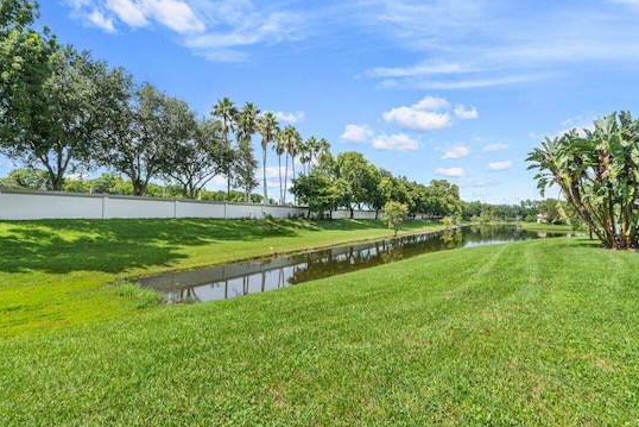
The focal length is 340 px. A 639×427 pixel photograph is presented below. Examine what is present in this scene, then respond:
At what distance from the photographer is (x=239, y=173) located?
1448 inches

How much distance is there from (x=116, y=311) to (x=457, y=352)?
6.78 meters

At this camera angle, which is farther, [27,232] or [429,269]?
[27,232]

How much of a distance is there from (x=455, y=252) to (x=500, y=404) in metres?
15.4

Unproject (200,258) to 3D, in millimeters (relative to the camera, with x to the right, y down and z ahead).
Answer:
(-5396, 2025, 15634)

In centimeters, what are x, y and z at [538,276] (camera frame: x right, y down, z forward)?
(555, 158, 879)

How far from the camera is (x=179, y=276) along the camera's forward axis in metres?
12.2

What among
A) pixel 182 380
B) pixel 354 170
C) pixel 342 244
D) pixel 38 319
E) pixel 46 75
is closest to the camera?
pixel 182 380

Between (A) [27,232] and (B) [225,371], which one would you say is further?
(A) [27,232]

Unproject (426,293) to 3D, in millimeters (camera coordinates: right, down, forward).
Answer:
(2349, 1729, 7586)

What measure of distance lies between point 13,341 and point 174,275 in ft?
23.2

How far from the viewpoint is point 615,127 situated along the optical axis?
1428cm

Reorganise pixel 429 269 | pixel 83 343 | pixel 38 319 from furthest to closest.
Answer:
pixel 429 269
pixel 38 319
pixel 83 343

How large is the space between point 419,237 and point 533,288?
107 ft

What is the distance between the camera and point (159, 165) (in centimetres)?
3009

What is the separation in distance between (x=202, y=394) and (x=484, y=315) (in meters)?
4.54

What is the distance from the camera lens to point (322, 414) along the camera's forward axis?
10.5 feet

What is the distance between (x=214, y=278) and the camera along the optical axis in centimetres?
1229

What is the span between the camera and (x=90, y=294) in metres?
8.69

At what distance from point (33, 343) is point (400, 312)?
18.8 ft

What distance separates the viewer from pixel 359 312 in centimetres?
629

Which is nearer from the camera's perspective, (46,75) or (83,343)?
(83,343)

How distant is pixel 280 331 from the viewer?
5.34 metres
